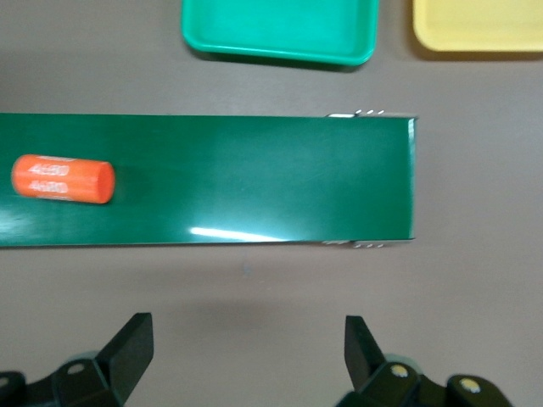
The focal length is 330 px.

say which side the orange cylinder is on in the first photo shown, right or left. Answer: left
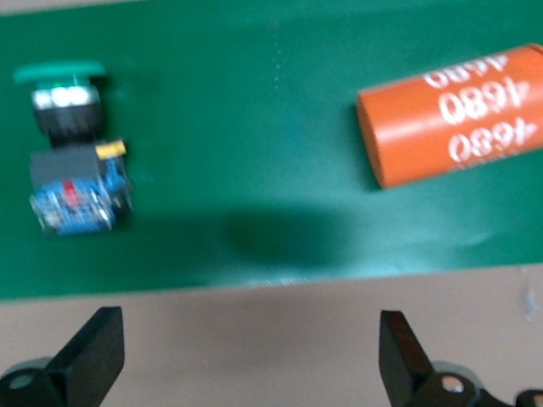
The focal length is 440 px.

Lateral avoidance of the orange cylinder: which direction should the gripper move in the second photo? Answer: left
